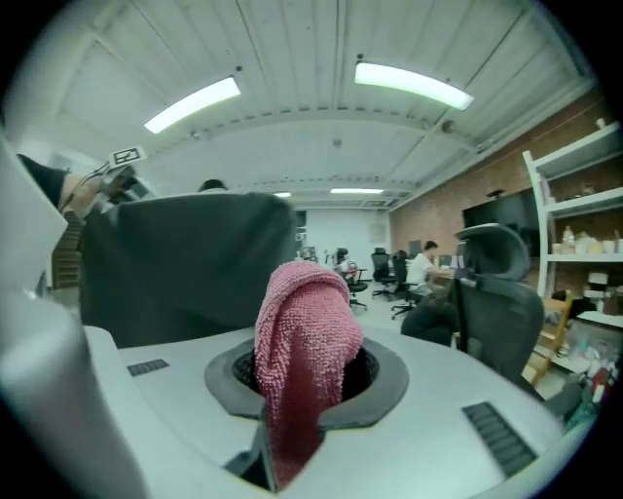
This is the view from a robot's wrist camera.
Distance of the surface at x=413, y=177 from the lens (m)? 3.058
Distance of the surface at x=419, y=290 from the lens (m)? 1.818
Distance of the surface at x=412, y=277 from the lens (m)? 1.979
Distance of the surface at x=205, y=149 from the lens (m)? 2.059
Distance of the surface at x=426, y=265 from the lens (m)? 1.858
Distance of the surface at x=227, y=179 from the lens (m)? 3.311
